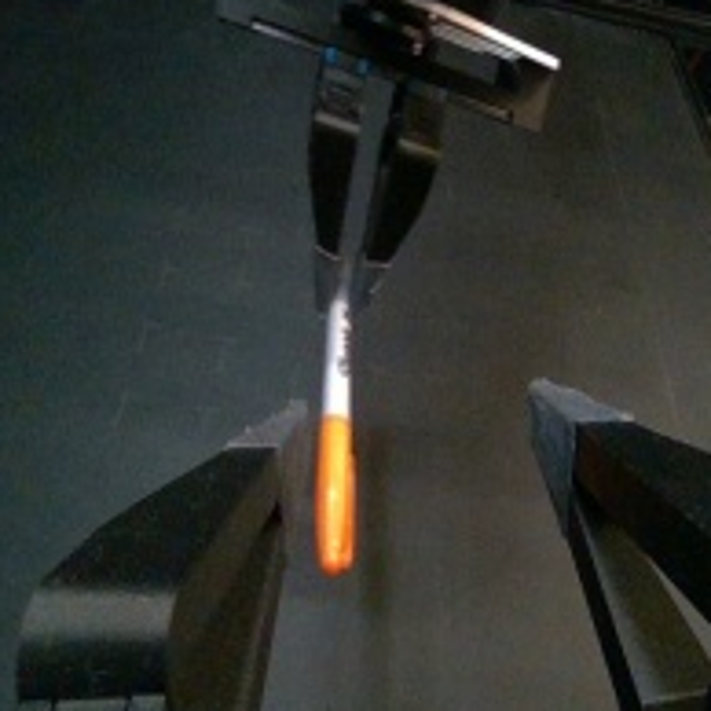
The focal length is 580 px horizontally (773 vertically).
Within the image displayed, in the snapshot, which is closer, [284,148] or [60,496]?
[60,496]

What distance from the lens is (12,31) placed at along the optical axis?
0.544 metres

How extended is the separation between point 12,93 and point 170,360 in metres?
0.270

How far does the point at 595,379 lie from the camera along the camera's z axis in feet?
1.313

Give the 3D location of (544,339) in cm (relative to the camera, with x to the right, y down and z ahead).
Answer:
(13.9, -0.9, 41.4)

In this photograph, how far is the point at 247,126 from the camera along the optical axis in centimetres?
50.7

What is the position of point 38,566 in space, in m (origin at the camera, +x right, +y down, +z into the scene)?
(-0.165, 0.082, 0.313)

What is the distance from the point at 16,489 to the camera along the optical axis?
33.2 centimetres

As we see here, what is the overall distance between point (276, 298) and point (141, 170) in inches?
5.93

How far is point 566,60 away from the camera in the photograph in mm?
614

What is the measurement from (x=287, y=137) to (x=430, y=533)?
0.296m

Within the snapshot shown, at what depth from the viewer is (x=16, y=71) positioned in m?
0.515

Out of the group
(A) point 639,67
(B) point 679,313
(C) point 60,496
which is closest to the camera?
(C) point 60,496

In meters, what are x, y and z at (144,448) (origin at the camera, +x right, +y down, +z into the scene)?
(-0.124, 0.041, 0.350)

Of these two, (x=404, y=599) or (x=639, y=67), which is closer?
(x=404, y=599)

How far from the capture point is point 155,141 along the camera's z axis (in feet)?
1.596

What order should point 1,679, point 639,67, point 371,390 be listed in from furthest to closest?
point 639,67, point 371,390, point 1,679

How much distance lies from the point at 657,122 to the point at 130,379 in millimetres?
536

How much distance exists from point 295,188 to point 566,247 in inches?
8.95

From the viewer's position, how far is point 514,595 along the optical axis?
32.2 centimetres

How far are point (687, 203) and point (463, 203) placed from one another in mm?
219

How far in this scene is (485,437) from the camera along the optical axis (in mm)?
371

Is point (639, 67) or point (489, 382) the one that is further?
point (639, 67)
